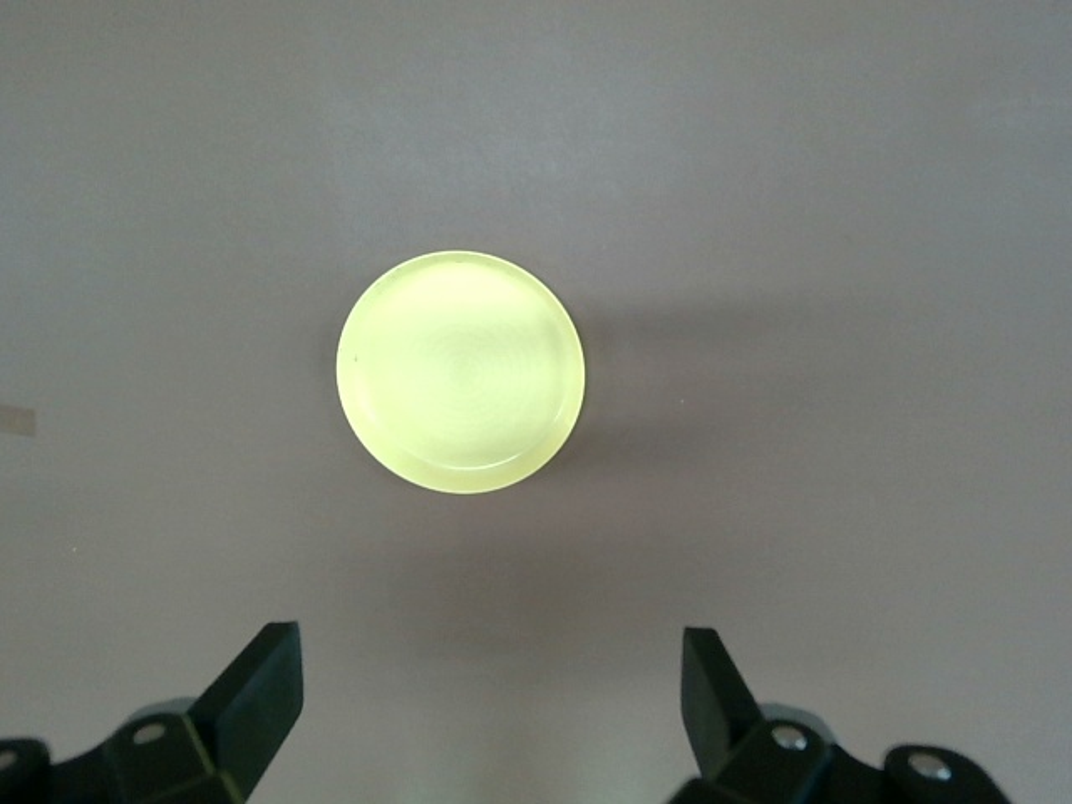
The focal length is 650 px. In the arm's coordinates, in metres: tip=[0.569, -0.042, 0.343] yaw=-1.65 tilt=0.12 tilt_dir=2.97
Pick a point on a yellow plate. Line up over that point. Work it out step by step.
Yellow plate: at (459, 367)
Going straight down, the gripper lands at: (526, 378)
Gap right in the image ≈ -0.051 m
Gap up in the image ≈ 0.009 m
Image right, in the arm's axes = (cos(yaw), sin(yaw)) = (cos(-1.65), sin(-1.65)) = (-0.079, -0.997)
Image up, in the arm's axes = (-sin(yaw), cos(yaw)) = (0.997, -0.079)
Move = gap right * image right + gap up * image up = -0.051 * (-0.079, -0.997) + 0.009 * (0.997, -0.079) = (0.013, 0.050) m
Target = tip + move = (0.569, -0.042) + (0.013, 0.050) = (0.582, 0.008) m
Length of the move = sqrt(0.013^2 + 0.050^2) = 0.052 m
Lined up before moving (within 0.02 m)? 0.052 >= 0.02, so no
